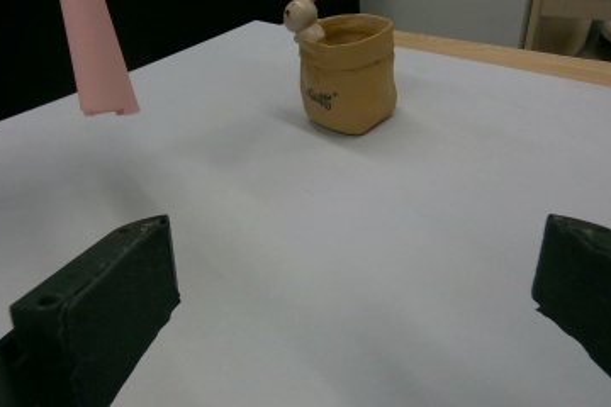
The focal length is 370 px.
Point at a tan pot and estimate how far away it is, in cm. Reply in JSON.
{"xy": [347, 61], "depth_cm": 26.9}
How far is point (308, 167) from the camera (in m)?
0.290
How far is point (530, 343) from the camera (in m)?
0.161
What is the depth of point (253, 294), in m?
0.206
